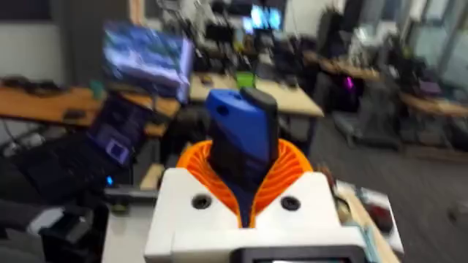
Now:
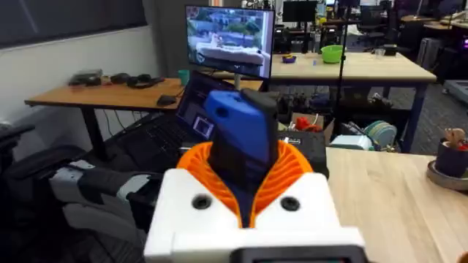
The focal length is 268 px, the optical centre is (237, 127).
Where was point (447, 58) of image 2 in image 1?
[335, 94]
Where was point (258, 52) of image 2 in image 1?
[178, 75]
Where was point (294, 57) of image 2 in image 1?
[212, 80]
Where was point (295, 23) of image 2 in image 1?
[215, 45]
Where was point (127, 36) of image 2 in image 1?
[27, 33]
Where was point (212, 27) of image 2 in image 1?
[133, 45]
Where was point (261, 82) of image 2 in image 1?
[179, 104]
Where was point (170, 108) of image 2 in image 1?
[79, 124]
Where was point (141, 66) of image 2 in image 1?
[42, 68]
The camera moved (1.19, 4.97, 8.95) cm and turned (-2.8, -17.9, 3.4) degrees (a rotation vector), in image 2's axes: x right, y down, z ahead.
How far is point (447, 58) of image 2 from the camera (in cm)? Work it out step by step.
Same point in image 1: (335, 94)
Lens distortion: small
Without the rotation = (335, 94) rotated by (2.8, 17.9, -3.4) degrees = (445, 63)
Shift in y = 63 - 58 = 5 px, too small to triangulate
Depth: about 380.1 cm
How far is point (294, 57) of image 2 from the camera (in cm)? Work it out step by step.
Same point in image 1: (212, 80)
Lens distortion: small
Without the rotation = (212, 80) rotated by (2.8, 17.9, -3.4) degrees = (294, 64)
Shift in y = 64 - 57 = 7 px, too small to triangulate
Depth: about 252.8 cm
